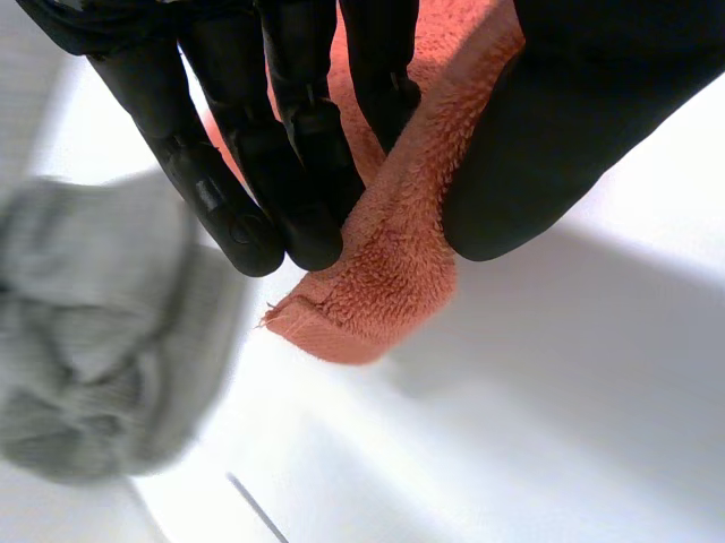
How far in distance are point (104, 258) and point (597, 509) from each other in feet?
1.19

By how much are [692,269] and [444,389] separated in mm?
123

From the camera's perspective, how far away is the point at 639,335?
0.19 meters

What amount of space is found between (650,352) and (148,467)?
30.4 centimetres

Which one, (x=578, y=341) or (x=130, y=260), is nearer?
(x=578, y=341)

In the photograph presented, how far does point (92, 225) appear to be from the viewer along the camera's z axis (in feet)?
1.19

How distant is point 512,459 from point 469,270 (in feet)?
0.31

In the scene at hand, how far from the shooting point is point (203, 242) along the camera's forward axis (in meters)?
0.31

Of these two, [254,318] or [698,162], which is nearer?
[698,162]

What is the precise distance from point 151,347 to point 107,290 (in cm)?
6.8

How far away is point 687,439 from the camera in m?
0.18

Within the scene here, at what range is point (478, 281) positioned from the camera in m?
0.23

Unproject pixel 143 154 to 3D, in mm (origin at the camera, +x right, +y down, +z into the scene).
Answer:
(-178, -98, 356)

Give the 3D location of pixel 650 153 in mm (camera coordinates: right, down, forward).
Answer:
(129, -55, 198)

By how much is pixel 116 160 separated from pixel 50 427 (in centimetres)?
21.8

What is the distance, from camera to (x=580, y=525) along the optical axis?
0.19 m

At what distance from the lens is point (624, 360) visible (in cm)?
19.5

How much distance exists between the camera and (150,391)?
0.31 meters

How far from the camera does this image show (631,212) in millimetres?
199

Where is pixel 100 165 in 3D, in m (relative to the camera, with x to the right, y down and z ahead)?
(-0.225, -0.094, 0.376)
